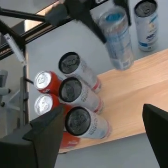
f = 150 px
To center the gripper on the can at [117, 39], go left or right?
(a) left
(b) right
b
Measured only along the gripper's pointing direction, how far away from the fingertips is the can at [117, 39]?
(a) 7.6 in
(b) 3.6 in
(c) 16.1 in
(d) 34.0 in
a
